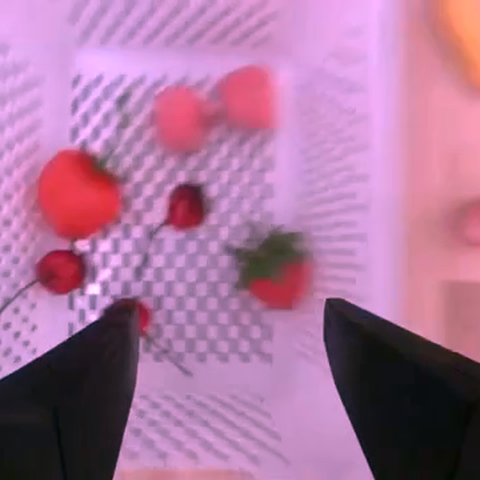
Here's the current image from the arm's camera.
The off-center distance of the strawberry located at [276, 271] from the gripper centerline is 2.8cm to the right.
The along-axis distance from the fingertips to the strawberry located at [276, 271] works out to 8.0cm.
